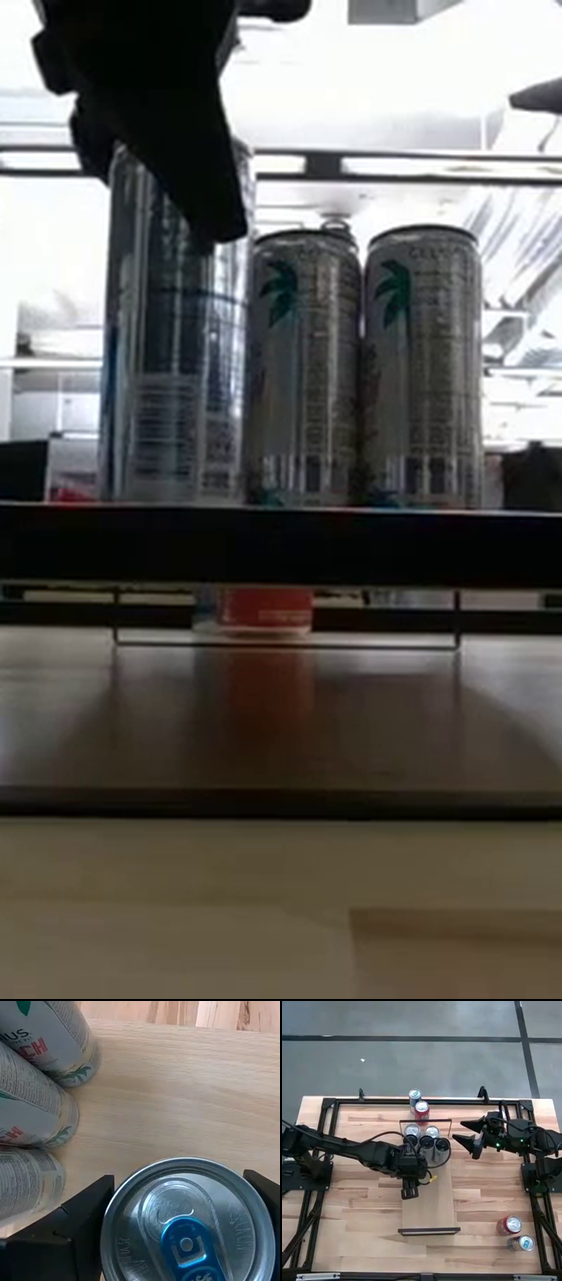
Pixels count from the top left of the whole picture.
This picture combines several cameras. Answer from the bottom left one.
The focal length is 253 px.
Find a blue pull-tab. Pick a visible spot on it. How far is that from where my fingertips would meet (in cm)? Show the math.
Where the fingertips would meet: at (166, 1187), depth ≈ 11.0 cm
Blue pull-tab: at (187, 1222), depth ≈ 6.8 cm
Ahead = object depth − fingertip depth = 6.8 − 11.0 = -4.2 cm
Right of the fingertips ≈ 0.2 cm
Down from the fingertips ≈ 0.3 cm
Straight-line distance = √(ahead² + right² + down²) = √((-4.2)² + 0.2² + 0.3²) = 4.2 cm
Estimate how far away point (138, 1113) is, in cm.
22.7
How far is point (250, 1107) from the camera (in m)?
0.220
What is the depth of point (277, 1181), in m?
0.213
